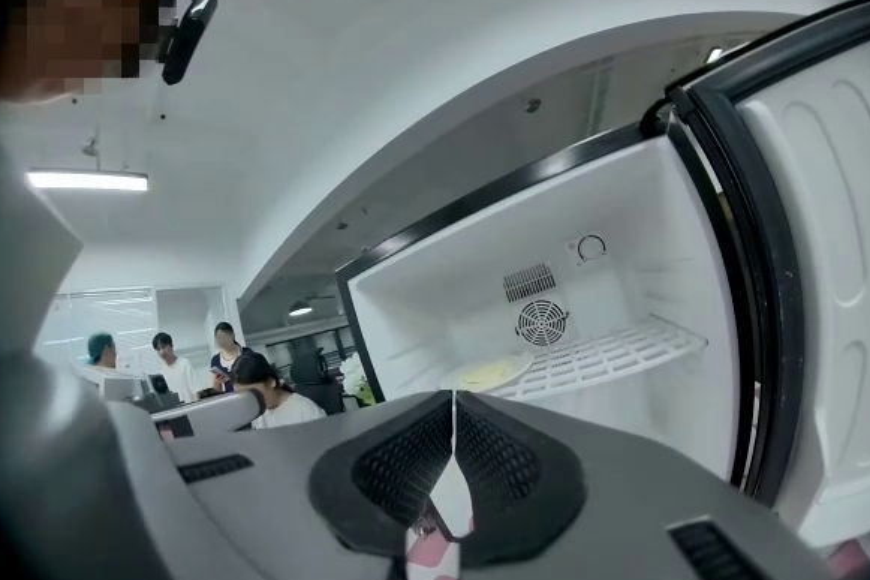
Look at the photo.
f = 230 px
The round fan grille appears at a camera distance of 37 cm.
Edge to edge, the round fan grille spans 8 cm.
